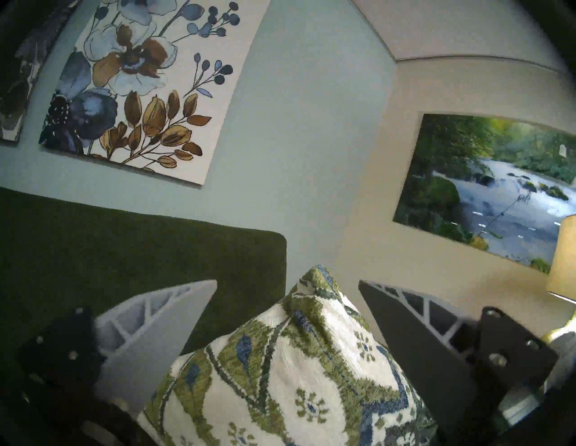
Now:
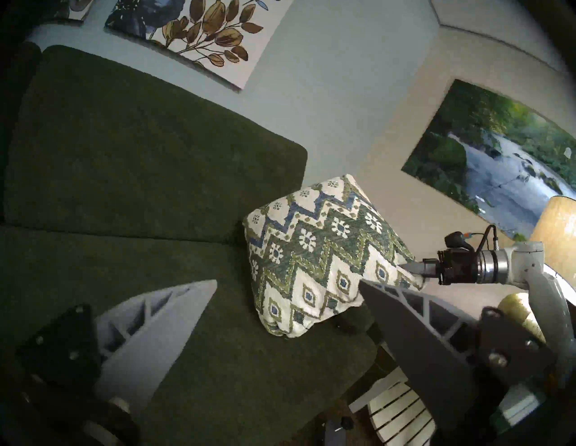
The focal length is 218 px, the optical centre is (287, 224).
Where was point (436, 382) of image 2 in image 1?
on the gripper
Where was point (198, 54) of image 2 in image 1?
[146, 160]
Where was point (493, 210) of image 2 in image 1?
[502, 242]
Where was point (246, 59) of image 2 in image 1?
[200, 154]
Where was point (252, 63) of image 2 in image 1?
[208, 156]
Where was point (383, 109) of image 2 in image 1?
[358, 164]
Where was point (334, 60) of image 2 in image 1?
[295, 131]
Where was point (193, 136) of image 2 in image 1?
[137, 267]
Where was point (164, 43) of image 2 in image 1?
[105, 155]
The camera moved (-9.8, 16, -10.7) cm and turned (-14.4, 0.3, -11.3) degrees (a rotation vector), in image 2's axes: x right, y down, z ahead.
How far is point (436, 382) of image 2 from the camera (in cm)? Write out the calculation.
Match in image 1: it moves with the camera, so can't triangulate
Estimated depth: about 5.8 cm
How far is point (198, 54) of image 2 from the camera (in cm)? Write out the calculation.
Match in image 1: (146, 160)
Lens distortion: too large to triangulate
Estimated depth: about 74.9 cm
